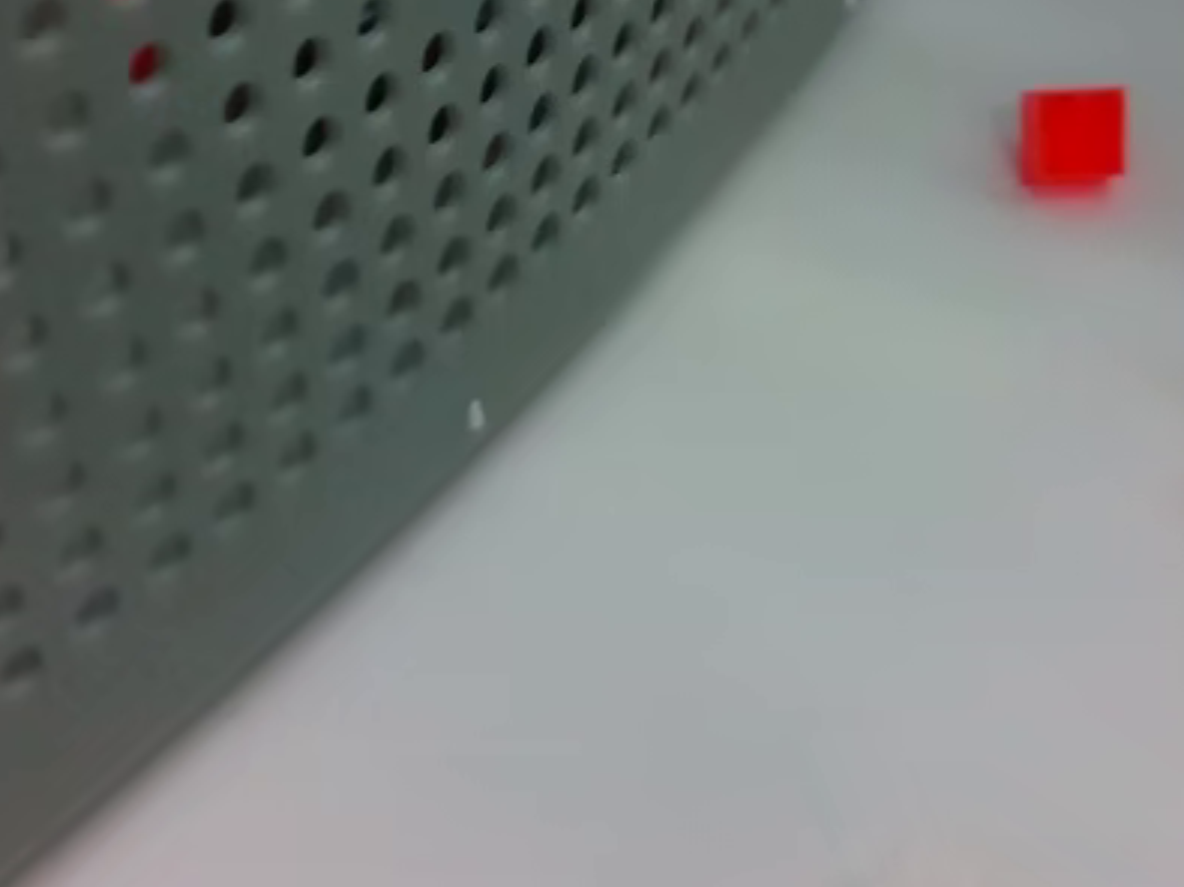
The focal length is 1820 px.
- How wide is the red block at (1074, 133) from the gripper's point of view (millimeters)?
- 18 mm
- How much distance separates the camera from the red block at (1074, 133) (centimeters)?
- The camera is 32 cm from the red block at (1074, 133).
